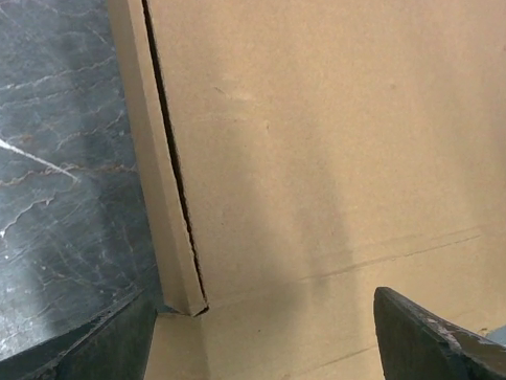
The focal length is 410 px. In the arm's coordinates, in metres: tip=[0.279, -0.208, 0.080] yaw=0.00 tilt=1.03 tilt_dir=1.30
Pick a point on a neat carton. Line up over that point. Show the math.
Neat carton: at (336, 147)
Spot straight below the gripper: (258, 298)
Gap right in the picture ≈ 0.034 m
Gap up in the picture ≈ 0.061 m
Picture right, in the arm's axes = (cos(yaw), sin(yaw)) = (cos(0.00), sin(0.00)) = (1.000, 0.000)
Picture up, in the arm's axes = (-sin(yaw), cos(yaw)) = (0.000, 1.000)
Move = gap right × picture right + gap up × picture up = 0.034 × (1.000, 0.000) + 0.061 × (0.000, 1.000) = (0.034, 0.061) m
New position = tip + move = (0.279, -0.208) + (0.034, 0.061) = (0.313, -0.147) m
Length of the move = √(0.034² + 0.061²) = 0.070 m
Lined up before the move (within 0.02 m)? 0.070 ≥ 0.02, so no
